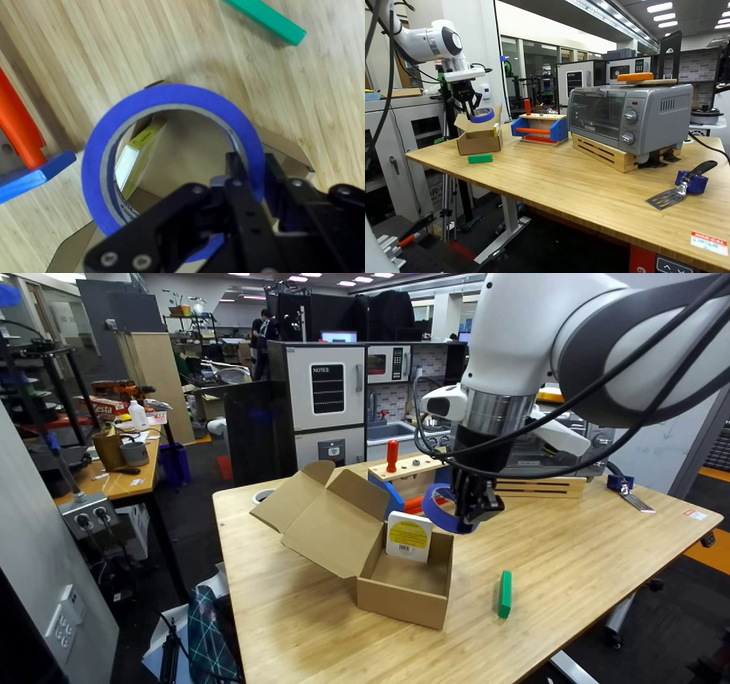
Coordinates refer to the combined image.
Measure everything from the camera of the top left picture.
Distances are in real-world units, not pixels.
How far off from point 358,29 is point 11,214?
0.50m

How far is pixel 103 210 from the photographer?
0.513 ft

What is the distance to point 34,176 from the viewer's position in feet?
0.91

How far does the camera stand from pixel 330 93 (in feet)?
0.96

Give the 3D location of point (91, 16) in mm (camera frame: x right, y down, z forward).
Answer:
(-98, -130, 311)

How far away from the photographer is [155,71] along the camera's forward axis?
1.045 ft

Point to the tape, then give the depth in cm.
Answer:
(92, 170), 15.4 cm

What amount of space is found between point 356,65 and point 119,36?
10.05 inches

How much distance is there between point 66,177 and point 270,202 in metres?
0.32

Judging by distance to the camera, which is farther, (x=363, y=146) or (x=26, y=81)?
(x=26, y=81)

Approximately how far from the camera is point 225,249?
8.9 centimetres

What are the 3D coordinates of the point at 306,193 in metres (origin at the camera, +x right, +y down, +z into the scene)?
(0.053, 0.024, 0.116)

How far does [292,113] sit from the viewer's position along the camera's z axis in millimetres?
307

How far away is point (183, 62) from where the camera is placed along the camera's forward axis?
310mm

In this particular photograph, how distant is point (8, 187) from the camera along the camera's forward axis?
0.907ft

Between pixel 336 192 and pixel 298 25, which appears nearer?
pixel 336 192

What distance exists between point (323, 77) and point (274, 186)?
0.678ft

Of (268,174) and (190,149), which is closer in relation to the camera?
(268,174)
